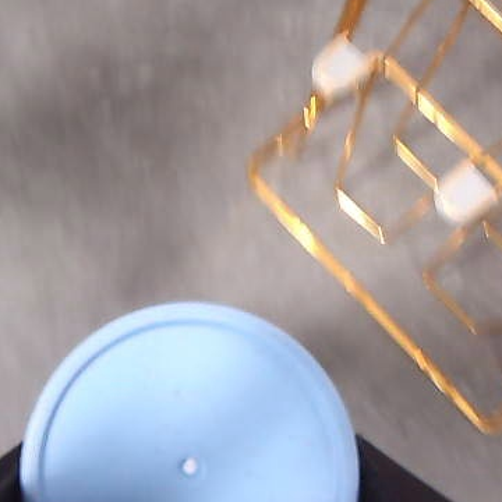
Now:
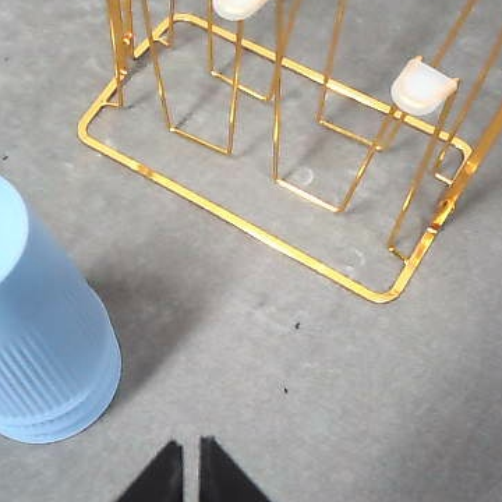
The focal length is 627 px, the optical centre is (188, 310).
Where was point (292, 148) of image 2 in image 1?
[451, 252]
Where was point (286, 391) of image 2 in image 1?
hidden
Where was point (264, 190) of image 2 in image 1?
[410, 286]
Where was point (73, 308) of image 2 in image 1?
hidden
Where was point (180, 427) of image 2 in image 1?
hidden
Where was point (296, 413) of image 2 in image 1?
out of view
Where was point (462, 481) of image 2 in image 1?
out of view
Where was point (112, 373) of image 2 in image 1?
hidden
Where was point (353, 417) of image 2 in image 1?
out of view
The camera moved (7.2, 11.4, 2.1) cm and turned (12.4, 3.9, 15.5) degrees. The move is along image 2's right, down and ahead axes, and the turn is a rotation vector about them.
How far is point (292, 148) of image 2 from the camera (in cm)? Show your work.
In image 1: (451, 252)
Lens distortion: small
With the camera's turn undone = (451, 252) rotated by (-12.4, -3.9, -15.5) degrees = (395, 326)
Parallax in y = 326 − 148 = 178 px
Pixels from centre = 326 − 310 = 16 px
Depth = (focal length × move down − pixels from centre × move ahead) ÷ parallax = (627 × 11.4 − 16 × 2.1) ÷ 178 = (7147.8 − 33.6) ÷ 178 = 7114.2 ÷ 178 = 40.0 cm
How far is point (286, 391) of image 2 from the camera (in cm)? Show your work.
In image 1: hidden, so can't triangulate
Estimated depth ≈ 34.5 cm
